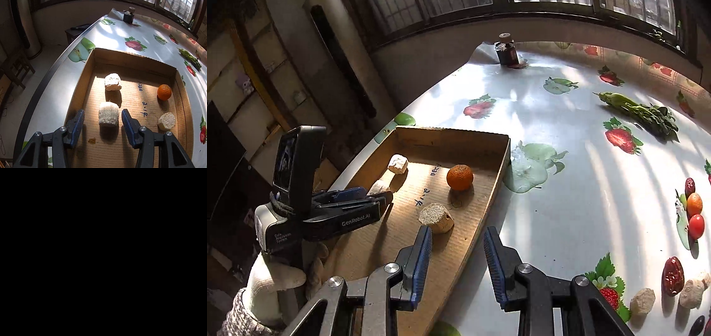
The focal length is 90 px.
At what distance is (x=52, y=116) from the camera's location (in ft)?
0.371

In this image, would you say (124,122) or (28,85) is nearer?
(124,122)

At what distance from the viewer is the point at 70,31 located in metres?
0.850

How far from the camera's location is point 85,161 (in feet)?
0.299

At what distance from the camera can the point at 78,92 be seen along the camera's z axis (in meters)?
0.125

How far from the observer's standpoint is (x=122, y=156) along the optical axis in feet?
0.321

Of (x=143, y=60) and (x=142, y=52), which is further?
(x=142, y=52)

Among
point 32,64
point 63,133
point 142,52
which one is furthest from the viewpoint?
point 32,64

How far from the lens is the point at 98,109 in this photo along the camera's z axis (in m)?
0.139

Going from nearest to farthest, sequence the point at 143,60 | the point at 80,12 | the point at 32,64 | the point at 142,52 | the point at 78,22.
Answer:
the point at 143,60 < the point at 142,52 < the point at 80,12 < the point at 78,22 < the point at 32,64

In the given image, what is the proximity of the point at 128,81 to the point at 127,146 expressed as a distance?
0.382 feet

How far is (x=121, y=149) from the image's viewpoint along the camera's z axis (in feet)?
0.342

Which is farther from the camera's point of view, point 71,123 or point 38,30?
point 38,30

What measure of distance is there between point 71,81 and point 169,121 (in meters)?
0.179

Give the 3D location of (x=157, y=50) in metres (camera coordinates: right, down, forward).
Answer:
(0.188, -0.119, 0.261)

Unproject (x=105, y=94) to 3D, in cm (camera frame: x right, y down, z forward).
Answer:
(0.4, 1.7, 15.3)

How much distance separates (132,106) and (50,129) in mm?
135

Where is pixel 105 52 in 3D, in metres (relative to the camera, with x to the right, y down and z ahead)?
(0.003, -0.061, 0.170)

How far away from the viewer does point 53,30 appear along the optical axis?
45.89 inches

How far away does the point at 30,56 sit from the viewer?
120.8cm

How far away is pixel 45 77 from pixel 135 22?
524 mm

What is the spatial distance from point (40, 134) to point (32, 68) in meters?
1.423

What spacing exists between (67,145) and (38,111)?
0.263ft
